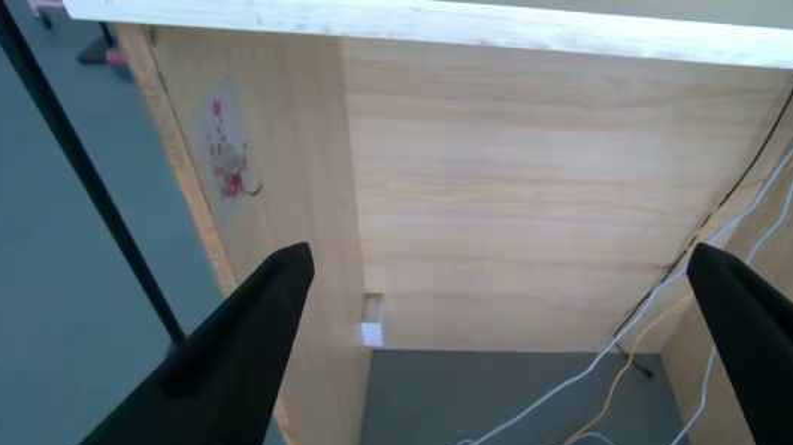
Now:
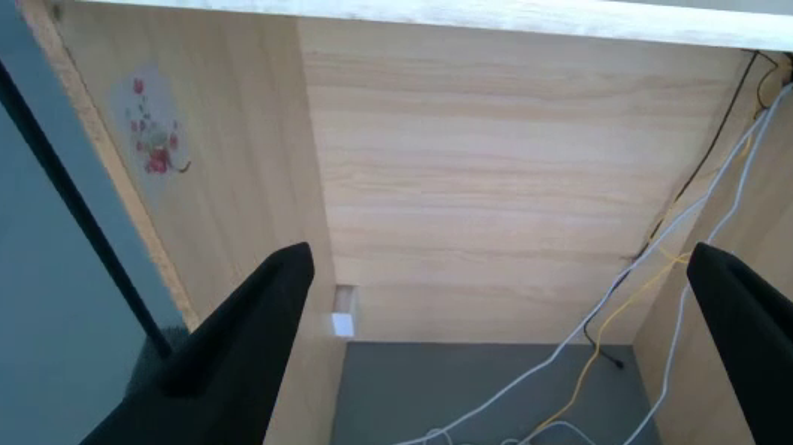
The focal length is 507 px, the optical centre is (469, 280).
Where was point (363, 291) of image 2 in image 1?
[393, 300]
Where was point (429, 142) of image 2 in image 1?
[468, 152]
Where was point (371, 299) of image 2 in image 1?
[400, 307]
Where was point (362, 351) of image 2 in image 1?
[390, 359]
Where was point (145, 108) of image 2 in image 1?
[222, 130]
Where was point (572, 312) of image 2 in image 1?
[603, 321]
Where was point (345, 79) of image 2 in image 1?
[386, 88]
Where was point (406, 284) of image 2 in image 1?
[437, 293]
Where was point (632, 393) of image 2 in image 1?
[663, 403]
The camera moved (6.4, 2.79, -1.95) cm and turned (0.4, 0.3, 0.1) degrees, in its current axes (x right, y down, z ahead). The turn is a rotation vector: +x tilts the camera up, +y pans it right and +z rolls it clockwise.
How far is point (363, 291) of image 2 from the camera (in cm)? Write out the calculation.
Match in image 1: (393, 300)
Lens distortion: small
With the camera's turn undone = (393, 300) rotated by (-0.4, -0.3, -0.1) degrees = (390, 304)
Shift in x = 390 - 363 = 27 px
Pixels from centre = 390 - 469 = -79 px
Depth = (focal length * move right - pixels from centre * move ahead) / shift = (507 * 6.4 - (-79) * (-1.95)) / 27 = (3244.8 - 154.05) / 27 = 3090.75 / 27 = 114.5 cm
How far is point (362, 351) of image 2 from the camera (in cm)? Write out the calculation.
Match in image 1: (390, 359)
Lens distortion: small
With the camera's turn undone = (390, 359) rotated by (-0.4, -0.3, -0.1) degrees = (387, 363)
Shift in x = 387 - 362 = 25 px
Pixels from centre = 387 - 469 = -82 px
Depth = (focal length * move right - pixels from centre * move ahead) / shift = (507 * 6.4 - (-82) * (-1.95)) / 25 = (3244.8 - 159.9) / 25 = 3084.9 / 25 = 123.4 cm
